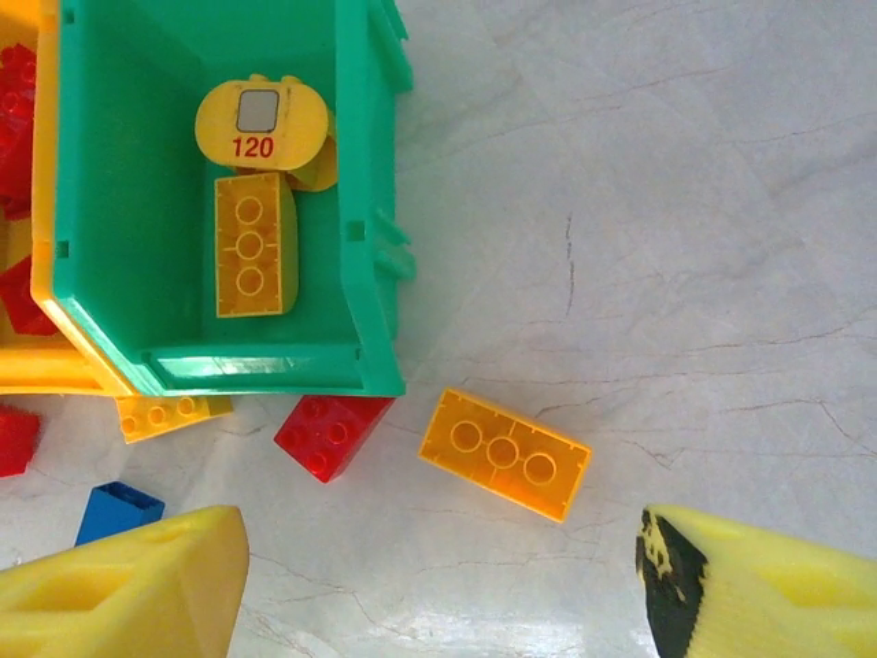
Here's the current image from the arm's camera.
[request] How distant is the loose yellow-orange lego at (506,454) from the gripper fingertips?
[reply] 13.0 cm
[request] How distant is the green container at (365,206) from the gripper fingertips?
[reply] 11.4 cm
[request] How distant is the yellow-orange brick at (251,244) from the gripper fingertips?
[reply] 18.9 cm
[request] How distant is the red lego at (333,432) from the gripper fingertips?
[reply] 14.6 cm
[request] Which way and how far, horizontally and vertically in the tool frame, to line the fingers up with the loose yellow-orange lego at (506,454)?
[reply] 2.8 cm right, 6.9 cm down
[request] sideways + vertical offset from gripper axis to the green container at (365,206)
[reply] 2.4 cm left, 3.1 cm up
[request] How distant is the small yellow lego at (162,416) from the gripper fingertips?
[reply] 20.3 cm
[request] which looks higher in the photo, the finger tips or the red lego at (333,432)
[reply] the red lego at (333,432)
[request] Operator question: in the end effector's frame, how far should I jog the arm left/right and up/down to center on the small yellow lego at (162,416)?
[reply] 12.8 cm left, 7.4 cm down
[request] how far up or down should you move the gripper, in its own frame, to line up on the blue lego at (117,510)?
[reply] 12.1 cm down
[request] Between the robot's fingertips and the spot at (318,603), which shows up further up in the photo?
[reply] the robot's fingertips
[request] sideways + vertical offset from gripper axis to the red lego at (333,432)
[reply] 4.4 cm left, 6.9 cm down
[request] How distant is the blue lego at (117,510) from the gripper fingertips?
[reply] 23.3 cm
